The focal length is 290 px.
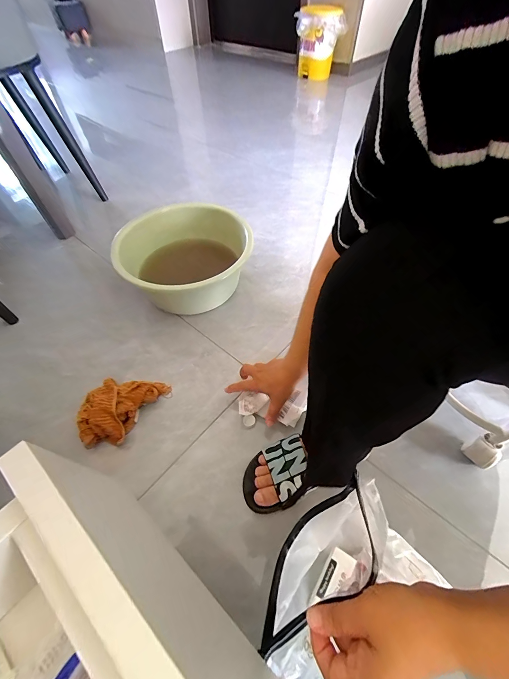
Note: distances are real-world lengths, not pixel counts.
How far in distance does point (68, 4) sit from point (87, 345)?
130.0cm

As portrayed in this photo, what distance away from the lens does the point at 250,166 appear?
123.8cm

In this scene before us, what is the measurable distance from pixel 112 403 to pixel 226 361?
26.0 cm

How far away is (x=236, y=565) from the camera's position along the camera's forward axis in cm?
47.0

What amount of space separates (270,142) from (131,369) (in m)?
1.40

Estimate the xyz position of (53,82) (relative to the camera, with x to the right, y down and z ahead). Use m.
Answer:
(-0.979, -1.251, 1.395)

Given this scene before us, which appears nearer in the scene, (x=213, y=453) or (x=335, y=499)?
(x=335, y=499)

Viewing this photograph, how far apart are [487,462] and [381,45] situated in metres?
2.74

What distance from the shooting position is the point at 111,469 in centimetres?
54.9

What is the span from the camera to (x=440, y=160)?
0.550 ft

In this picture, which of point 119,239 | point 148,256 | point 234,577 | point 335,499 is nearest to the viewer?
point 335,499

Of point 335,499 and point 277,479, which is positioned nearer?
point 335,499

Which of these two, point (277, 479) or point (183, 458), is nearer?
point (277, 479)

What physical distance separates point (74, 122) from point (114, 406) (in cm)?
186.2

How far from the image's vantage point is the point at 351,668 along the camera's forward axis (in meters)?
0.23

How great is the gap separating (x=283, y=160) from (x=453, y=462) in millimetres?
1344

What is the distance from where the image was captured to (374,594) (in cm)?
24.4

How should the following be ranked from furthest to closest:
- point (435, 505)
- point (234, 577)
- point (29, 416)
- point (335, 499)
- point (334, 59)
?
point (334, 59), point (29, 416), point (435, 505), point (234, 577), point (335, 499)

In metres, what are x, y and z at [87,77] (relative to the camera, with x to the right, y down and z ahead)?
(-0.914, -1.435, 1.568)

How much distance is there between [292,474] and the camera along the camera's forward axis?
0.49 m

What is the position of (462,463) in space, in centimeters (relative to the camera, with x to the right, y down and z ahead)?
(40.8, 24.4, 56.3)

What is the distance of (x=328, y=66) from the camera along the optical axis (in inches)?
74.56

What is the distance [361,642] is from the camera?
0.767ft
